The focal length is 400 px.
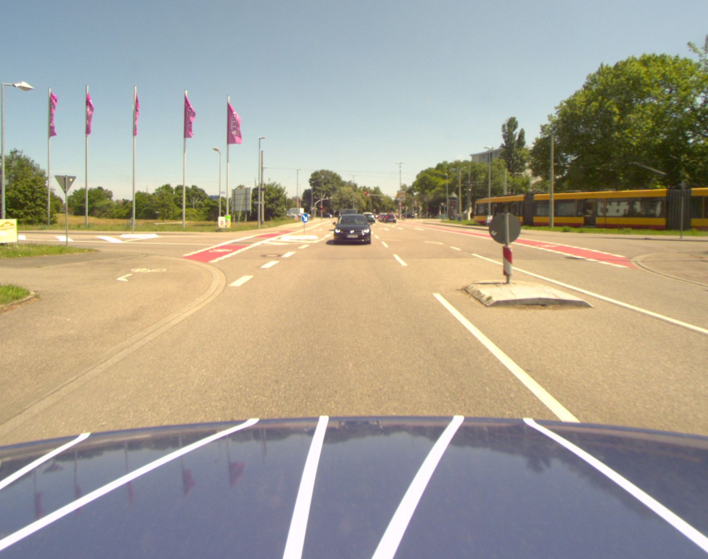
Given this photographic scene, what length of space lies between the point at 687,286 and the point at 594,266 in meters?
3.14

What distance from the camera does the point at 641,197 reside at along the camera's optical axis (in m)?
31.7

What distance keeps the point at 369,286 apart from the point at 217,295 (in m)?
3.35

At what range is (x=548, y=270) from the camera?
12.0 m

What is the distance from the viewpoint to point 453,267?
12225 mm

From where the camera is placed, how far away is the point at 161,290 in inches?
332

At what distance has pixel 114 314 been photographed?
6.37 metres

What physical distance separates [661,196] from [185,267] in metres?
33.8

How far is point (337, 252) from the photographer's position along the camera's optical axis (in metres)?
16.4

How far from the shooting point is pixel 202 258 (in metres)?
14.7

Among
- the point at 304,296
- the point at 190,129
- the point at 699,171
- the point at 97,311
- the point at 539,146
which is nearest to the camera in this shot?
the point at 97,311

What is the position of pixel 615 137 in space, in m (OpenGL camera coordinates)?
(26.80, 14.81, -41.73)

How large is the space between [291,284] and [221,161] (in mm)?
25212

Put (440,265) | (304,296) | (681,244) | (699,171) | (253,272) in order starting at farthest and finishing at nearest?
(699,171) → (681,244) → (440,265) → (253,272) → (304,296)

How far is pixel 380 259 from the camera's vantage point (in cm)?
1414

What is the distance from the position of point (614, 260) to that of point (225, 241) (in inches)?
694

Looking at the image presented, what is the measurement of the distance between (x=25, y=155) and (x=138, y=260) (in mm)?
66679

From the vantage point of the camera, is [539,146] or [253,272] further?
[539,146]

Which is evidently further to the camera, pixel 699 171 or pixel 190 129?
pixel 699 171

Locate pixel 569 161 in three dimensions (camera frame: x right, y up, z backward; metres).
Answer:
(27.17, 15.29, -51.50)

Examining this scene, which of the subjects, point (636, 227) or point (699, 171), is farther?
point (699, 171)

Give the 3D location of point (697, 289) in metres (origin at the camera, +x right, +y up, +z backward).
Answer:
(7.60, -0.15, -9.69)

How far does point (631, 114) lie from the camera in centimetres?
4075
